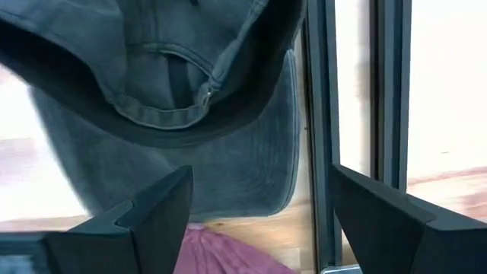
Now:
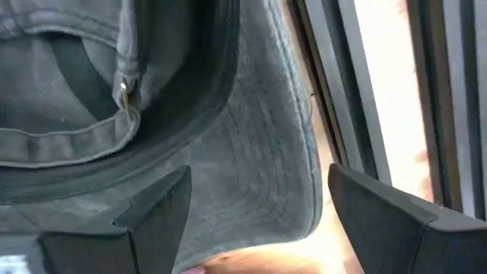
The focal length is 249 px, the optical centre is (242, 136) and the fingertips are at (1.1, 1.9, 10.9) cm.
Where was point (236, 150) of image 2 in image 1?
[254, 145]
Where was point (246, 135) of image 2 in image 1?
[262, 137]
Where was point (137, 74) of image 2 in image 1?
[218, 89]
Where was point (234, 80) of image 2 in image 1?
[265, 106]
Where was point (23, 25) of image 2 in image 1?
[161, 48]
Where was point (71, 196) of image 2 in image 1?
[150, 146]
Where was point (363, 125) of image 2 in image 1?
[329, 142]
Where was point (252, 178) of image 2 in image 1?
[258, 166]
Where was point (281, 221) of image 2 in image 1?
[268, 198]
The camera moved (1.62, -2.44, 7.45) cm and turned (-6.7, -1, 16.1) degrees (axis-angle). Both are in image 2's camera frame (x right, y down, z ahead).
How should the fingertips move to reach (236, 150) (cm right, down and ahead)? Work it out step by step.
Same point in image 1: (254, 145)
Lens distortion: small
Without the rotation = (254, 145) rotated by (6.7, 1, -16.1) degrees = (256, 112)
Disparity in y = 112 - 150 = -38 px
Pixels from centre = 112 - 136 = -24 px
Depth = (focal length × move down - pixels from centre × move ahead) / disparity = (249 × (-2.44) - (-24) × 7.45) / (-38) = (-607.56 - (-178.8)) / (-38) = -428.76 / (-38) = 11.3 cm
Right of the camera = (x - centre x) × depth / focal length = (236 - 242) × 11.3 / 249 = -0.3 cm
Down from the camera = (y - centre y) × depth / focal length = (150 - 136) × 11.3 / 249 = 0.6 cm
From the fingertips = (right, down, depth) - fingertips = (-0.3, 0.6, 11.3) - (1.1, 1.9, 10.9) = (-1.4, -1.3, 0.4) cm
Between the fingers? maybe
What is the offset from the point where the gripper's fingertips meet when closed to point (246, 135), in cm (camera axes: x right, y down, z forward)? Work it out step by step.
Same point in image 1: (262, 137)
Lens distortion: small
Without the rotation = (262, 137) rotated by (6.7, 1, -16.1) degrees = (262, 102)
Disparity in y = 102 - 135 = -33 px
Pixels from centre = 102 - 136 = -34 px
Depth = (focal length × move down - pixels from centre × move ahead) / disparity = (249 × (-2.44) - (-34) × 7.45) / (-33) = (-607.56 - (-253.3)) / (-33) = -354.26 / (-33) = 10.7 cm
Right of the camera = (x - centre x) × depth / focal length = (246 - 242) × 10.7 / 249 = 0.2 cm
Down from the camera = (y - centre y) × depth / focal length = (135 - 136) × 10.7 / 249 = 0.0 cm
From the fingertips = (right, down, depth) - fingertips = (0.2, 0.0, 10.7) - (1.1, 1.9, 10.9) = (-0.9, -1.9, -0.2) cm
Between the fingers? no
